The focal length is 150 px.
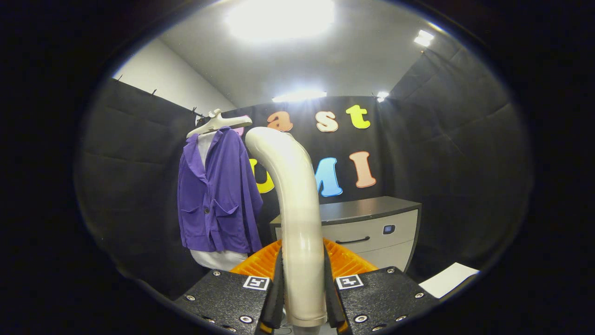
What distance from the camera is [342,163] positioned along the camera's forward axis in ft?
3.465

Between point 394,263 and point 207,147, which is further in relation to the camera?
point 207,147

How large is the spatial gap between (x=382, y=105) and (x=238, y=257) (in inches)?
58.31

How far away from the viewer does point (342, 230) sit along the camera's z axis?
1.318 ft

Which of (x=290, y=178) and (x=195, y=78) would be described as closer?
(x=290, y=178)

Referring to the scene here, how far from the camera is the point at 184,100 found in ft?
4.329

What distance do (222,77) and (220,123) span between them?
87.94 inches

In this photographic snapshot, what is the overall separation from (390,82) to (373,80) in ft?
1.162

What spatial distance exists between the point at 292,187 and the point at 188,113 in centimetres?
173.0

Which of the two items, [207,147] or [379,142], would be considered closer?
[207,147]

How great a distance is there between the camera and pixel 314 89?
244.5 centimetres

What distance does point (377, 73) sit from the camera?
1794 mm

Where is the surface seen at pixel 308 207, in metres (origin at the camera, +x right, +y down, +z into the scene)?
(0.005, 0.031, 0.120)

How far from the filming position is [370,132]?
1.076 m

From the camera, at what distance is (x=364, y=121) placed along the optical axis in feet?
3.614

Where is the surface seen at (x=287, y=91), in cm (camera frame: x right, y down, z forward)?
(-27.8, -177.9, 250.9)

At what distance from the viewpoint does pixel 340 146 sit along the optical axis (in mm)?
1088

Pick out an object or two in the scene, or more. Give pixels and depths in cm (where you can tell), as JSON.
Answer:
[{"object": "pale hanger", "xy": [219, 122]}, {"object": "garment steamer", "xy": [297, 219], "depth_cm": 11.3}, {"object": "cabinet", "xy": [371, 230], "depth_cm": 38.9}, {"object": "black padded wall", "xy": [135, 185]}, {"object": "purple jacket", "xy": [216, 195], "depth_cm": 49.8}]
